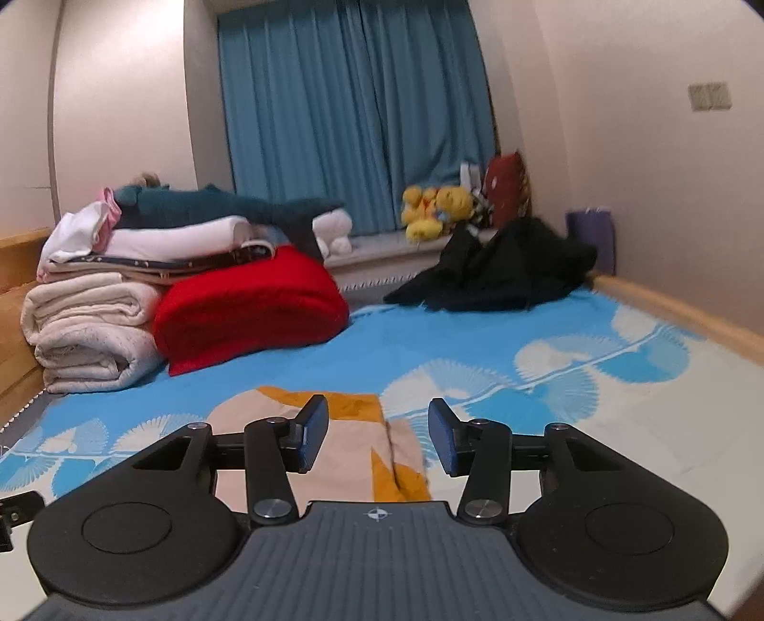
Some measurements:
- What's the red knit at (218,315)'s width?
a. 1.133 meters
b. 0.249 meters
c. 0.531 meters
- b.
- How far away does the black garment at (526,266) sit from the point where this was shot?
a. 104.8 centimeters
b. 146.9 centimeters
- a.
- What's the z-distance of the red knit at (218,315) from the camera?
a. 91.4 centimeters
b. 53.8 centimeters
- a.
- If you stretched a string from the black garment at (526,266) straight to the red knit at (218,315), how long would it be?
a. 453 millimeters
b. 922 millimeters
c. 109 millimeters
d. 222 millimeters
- b.
